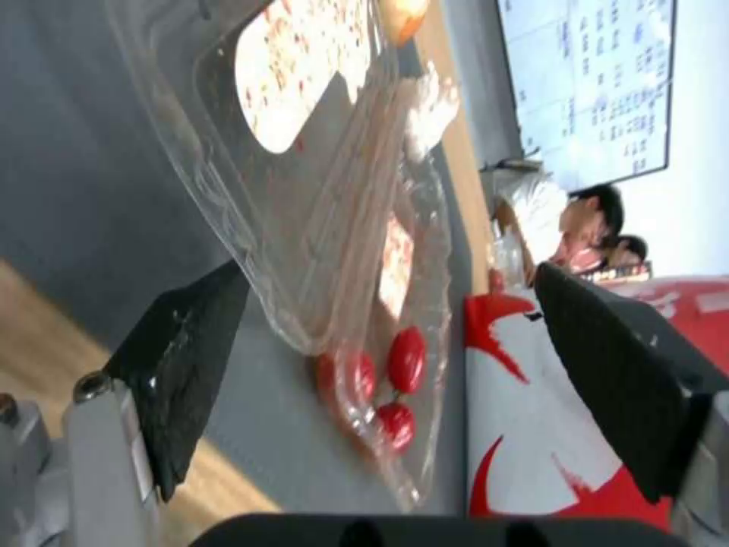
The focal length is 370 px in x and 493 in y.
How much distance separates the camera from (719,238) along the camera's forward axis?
8.901 ft

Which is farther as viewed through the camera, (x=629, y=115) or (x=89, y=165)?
(x=629, y=115)

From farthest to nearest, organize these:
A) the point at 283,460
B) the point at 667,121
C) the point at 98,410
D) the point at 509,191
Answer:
the point at 667,121
the point at 509,191
the point at 283,460
the point at 98,410

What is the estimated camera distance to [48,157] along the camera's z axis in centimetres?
8.7

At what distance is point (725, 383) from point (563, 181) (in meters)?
3.443

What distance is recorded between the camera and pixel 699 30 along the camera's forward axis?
2.215 metres

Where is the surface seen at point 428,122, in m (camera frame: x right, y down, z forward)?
(0.055, -0.096, 0.309)

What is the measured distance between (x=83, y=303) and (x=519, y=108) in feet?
10.490

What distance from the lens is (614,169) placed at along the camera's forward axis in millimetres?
2772

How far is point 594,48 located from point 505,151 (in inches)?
35.17

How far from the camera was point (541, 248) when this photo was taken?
86.09 inches

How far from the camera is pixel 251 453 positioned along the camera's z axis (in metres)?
0.133

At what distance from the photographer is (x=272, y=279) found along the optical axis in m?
0.153

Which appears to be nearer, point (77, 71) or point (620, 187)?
point (77, 71)

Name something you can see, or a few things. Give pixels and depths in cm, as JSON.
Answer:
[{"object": "tray", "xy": [326, 190], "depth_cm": 19.7}]

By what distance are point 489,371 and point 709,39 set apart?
9.560 ft

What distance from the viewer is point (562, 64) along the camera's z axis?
2.607 meters

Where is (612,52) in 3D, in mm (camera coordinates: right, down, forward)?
(1645, -1103, 2403)
